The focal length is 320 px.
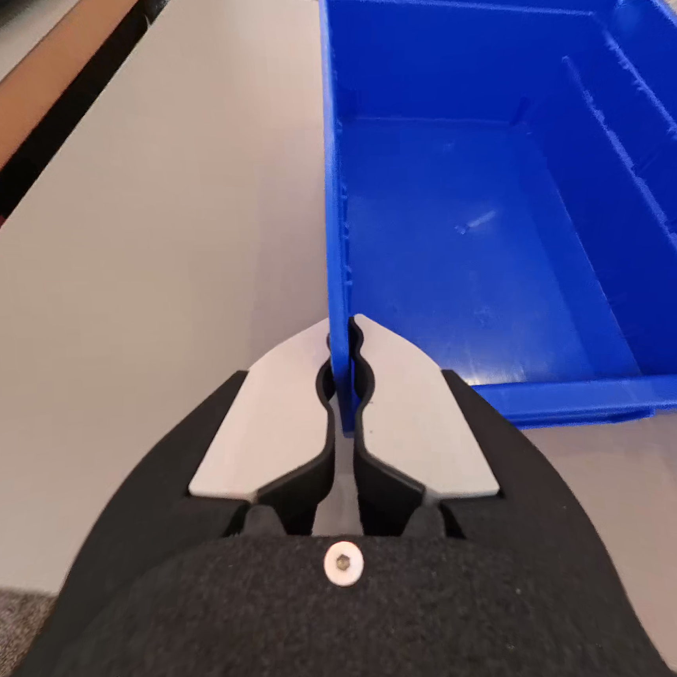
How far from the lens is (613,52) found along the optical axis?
213 millimetres

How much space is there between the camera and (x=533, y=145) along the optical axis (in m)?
0.280

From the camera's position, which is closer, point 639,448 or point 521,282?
point 639,448

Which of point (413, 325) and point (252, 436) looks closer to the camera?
point (252, 436)

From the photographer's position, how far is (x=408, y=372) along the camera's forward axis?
9.4 centimetres

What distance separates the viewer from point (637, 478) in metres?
0.172

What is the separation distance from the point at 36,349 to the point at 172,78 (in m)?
0.276

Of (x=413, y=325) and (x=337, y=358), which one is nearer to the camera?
(x=337, y=358)

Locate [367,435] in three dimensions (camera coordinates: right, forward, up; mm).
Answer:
(7, 74, -23)

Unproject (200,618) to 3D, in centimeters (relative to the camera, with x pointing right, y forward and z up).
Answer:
(-1.9, 4.3, -3.8)

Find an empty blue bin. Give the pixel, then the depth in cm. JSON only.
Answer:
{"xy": [462, 218], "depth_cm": 24.6}

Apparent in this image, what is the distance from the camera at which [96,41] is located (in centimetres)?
31.8

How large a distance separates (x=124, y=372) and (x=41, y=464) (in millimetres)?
57

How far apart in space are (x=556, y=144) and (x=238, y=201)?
0.263 meters

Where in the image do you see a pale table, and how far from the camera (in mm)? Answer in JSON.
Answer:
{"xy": [155, 251], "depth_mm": 225}

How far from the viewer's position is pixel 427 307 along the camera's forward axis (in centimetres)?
21.3

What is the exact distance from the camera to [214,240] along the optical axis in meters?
0.231

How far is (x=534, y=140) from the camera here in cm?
28.2

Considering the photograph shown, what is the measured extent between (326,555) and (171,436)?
0.153 ft
